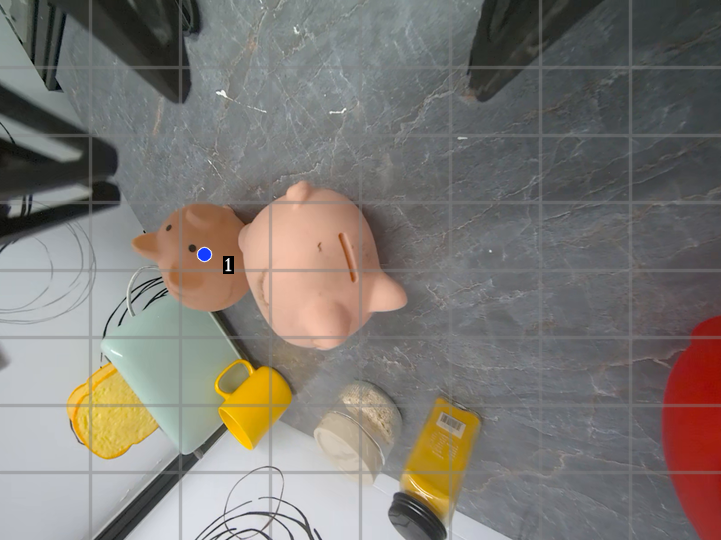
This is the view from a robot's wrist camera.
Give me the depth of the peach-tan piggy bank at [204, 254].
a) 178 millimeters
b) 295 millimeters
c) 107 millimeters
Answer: b) 295 millimeters
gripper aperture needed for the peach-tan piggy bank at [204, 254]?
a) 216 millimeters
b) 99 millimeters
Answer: b) 99 millimeters
